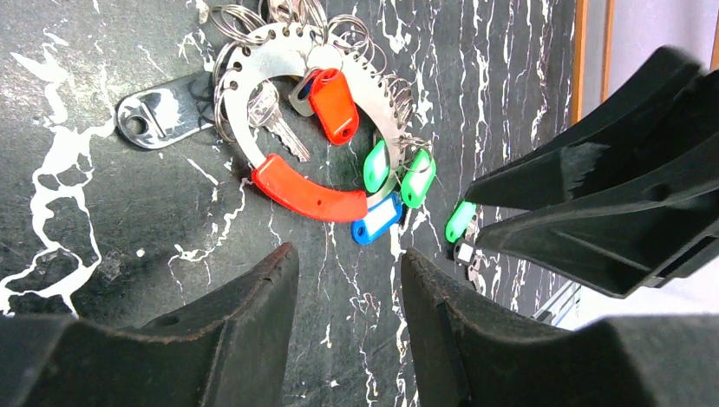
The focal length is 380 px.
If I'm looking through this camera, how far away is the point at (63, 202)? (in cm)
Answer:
12.5 cm
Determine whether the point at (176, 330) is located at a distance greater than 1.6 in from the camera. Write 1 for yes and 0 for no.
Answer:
1
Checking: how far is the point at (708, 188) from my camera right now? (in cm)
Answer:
14.8 cm
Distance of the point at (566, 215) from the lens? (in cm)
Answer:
17.8 cm
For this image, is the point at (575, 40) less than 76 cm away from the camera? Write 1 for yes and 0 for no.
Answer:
1
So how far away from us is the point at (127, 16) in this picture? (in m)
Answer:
0.133 m
